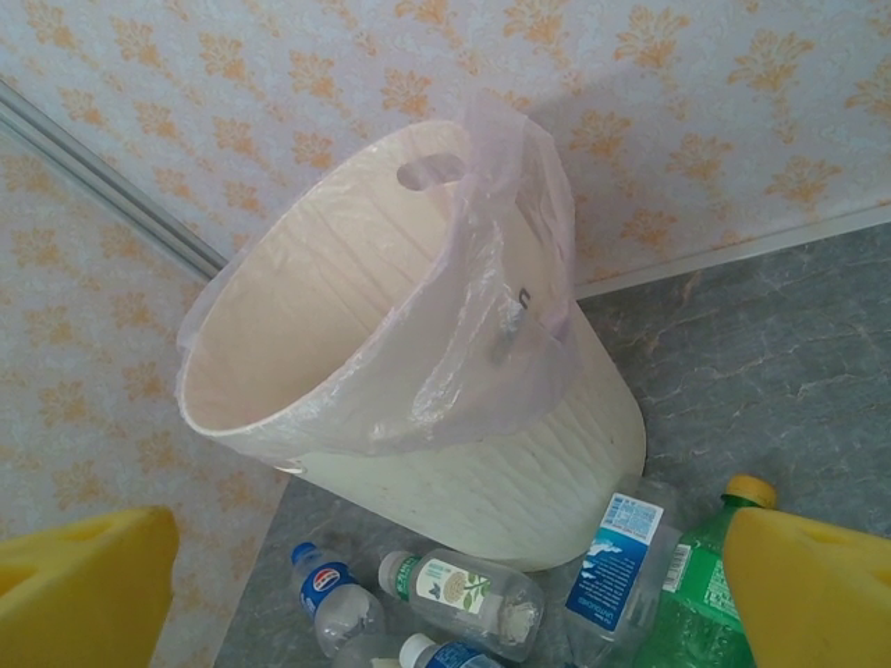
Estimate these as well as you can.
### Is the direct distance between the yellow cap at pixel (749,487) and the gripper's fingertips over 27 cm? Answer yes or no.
Yes

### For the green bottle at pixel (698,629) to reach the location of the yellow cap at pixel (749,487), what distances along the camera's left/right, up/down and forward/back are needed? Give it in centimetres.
5.1 cm to the right / 7.4 cm up / 3.7 cm forward

